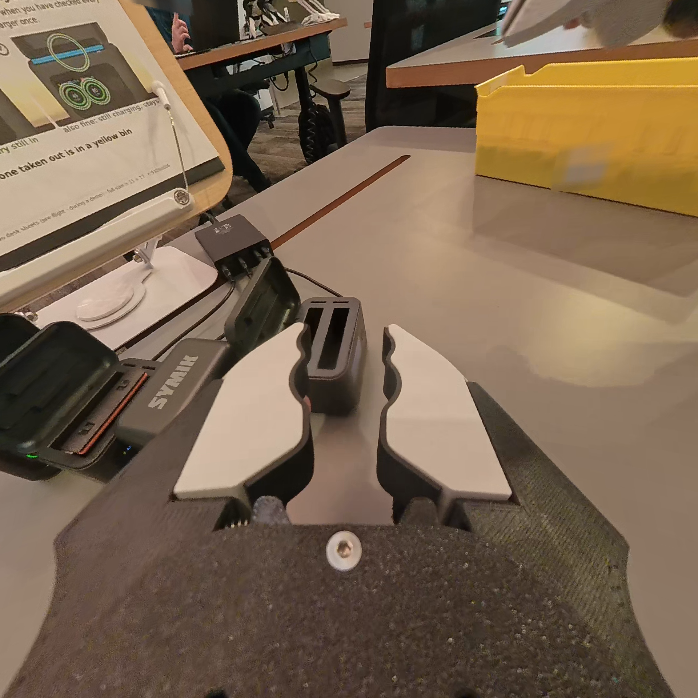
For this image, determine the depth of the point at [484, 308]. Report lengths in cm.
26.0 cm

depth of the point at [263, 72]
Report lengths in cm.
149.3 cm

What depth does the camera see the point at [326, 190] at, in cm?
48.4 cm

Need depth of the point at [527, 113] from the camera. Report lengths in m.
0.338 m

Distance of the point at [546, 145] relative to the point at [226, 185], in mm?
366 mm

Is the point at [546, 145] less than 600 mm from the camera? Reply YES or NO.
YES

